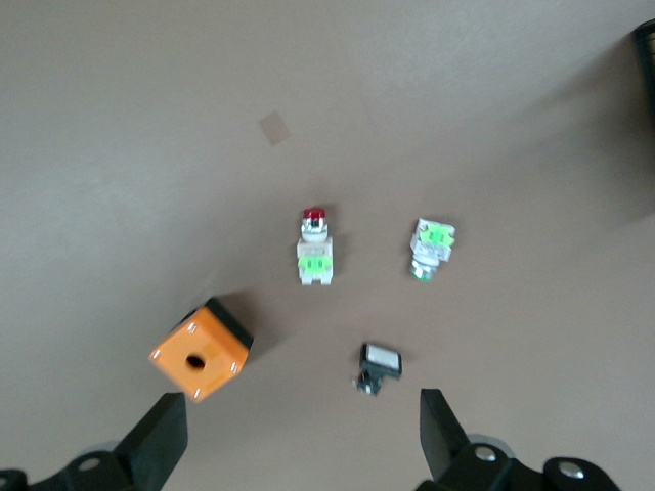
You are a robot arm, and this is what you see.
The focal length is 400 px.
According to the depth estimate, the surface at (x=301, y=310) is 47.7 cm from the camera.
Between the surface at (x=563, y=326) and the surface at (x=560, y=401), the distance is 10.9 cm.
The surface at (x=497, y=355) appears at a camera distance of 48.7 cm.
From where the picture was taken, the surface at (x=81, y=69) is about 39.9 cm away.
